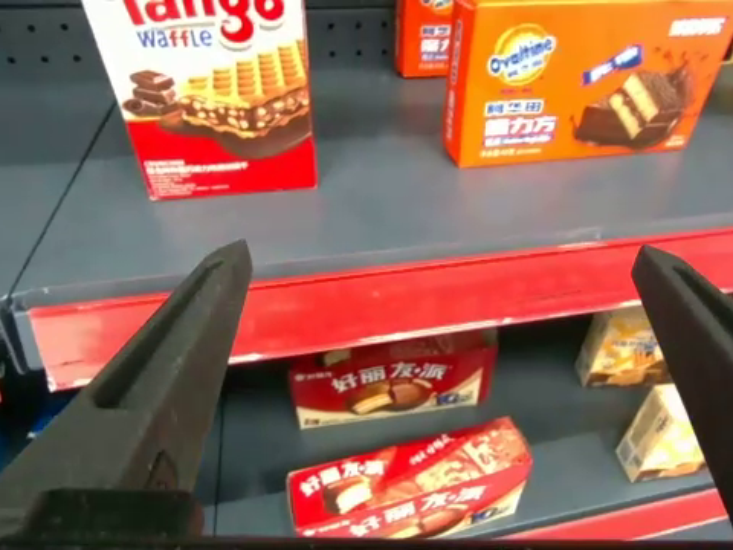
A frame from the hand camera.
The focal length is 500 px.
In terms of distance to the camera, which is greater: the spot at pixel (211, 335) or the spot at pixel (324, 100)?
the spot at pixel (324, 100)
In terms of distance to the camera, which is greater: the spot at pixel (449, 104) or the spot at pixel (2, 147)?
the spot at pixel (2, 147)
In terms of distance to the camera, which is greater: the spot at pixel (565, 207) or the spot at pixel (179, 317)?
the spot at pixel (565, 207)
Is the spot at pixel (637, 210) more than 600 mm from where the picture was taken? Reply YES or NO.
NO
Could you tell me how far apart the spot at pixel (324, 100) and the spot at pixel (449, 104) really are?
approximately 142 mm
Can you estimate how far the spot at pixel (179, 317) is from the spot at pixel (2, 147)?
approximately 361 mm
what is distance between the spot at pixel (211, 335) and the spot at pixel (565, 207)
approximately 237 mm
